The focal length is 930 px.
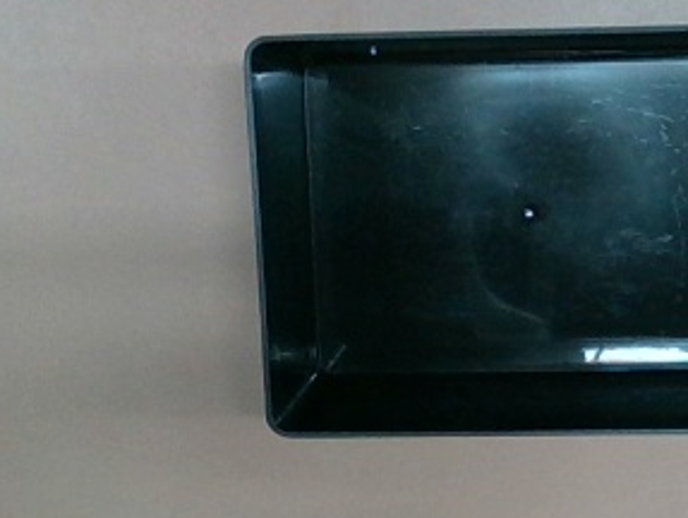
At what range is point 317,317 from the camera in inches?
26.63

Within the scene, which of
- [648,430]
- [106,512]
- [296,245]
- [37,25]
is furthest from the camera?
[106,512]

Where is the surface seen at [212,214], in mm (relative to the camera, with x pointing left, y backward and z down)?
(91, -686, -32)

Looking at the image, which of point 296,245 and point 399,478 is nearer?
point 296,245

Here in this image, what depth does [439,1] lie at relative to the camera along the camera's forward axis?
0.62 m

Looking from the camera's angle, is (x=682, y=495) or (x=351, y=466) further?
(x=351, y=466)

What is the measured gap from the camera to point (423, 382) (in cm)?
65.6

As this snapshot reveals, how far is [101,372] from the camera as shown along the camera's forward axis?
2.376 feet

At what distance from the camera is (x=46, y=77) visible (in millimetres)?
692

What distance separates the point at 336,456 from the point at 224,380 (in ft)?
0.33

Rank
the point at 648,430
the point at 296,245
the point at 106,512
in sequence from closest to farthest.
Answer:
1. the point at 648,430
2. the point at 296,245
3. the point at 106,512

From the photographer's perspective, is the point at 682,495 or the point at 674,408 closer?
the point at 674,408

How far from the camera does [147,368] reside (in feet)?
2.35

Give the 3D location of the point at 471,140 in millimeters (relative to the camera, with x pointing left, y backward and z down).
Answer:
(-88, -635, -82)

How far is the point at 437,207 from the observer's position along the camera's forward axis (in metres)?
0.65

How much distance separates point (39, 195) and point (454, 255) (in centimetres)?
30.2

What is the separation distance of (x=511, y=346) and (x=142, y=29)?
13.38 inches

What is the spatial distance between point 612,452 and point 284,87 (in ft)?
1.12

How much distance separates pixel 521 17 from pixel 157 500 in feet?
1.46

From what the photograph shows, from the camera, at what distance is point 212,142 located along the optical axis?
0.68m

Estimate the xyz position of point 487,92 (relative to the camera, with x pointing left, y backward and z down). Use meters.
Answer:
(-0.099, -0.627, -0.114)

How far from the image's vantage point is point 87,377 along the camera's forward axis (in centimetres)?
72.7

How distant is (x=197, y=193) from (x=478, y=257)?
8.06 inches
